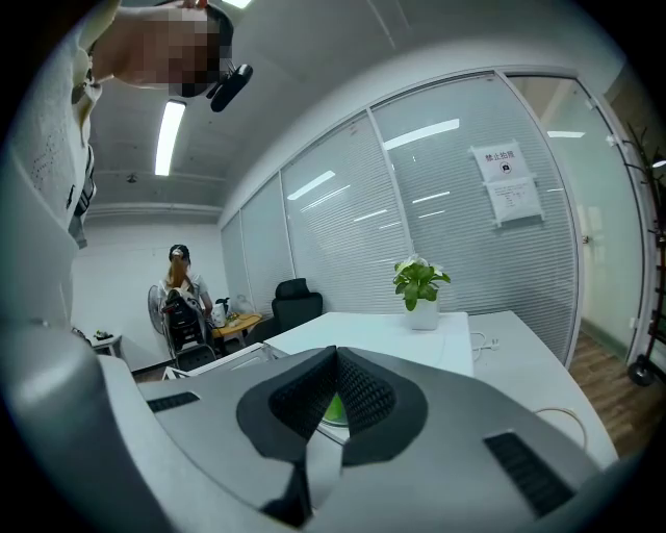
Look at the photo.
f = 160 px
Prompt: How far is the spot at pixel 225,292 beyond the spot at pixel 292,171 as seen from the camera?
Response: 1.4 m more distance.

Prompt: How far is the spot at pixel 312,145 beyond the spot at pixel 411,307 as seen from the camera?
Response: 1.0 m more distance.

Prompt: How far is the spot at pixel 277,267 beyond the spot at pixel 356,202 as seen from the camera?
Response: 0.6 m more distance.

